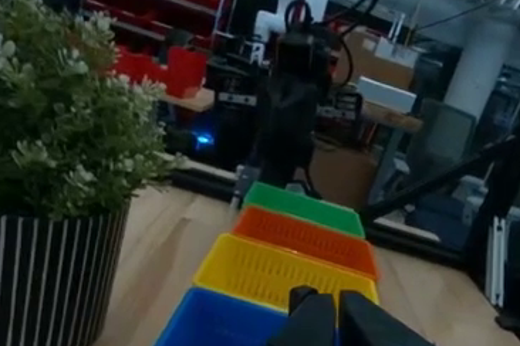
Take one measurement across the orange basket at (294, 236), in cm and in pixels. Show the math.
True span ≈ 15.4 cm
Edges: (240, 217), (374, 261)
Apparent span = √((374 - 240)² + (261 - 217)²) = 141 px
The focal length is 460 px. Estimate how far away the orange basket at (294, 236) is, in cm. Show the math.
Depth = focal length · true span / apparent span = 460 · 15.4 / 141 = 50.2 cm
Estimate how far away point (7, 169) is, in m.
0.247
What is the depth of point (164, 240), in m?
0.565
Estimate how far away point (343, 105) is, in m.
0.586
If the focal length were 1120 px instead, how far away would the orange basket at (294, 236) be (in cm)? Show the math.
Depth = focal length · true span / apparent span = 1120 · 15.4 / 141 = 122.3 cm
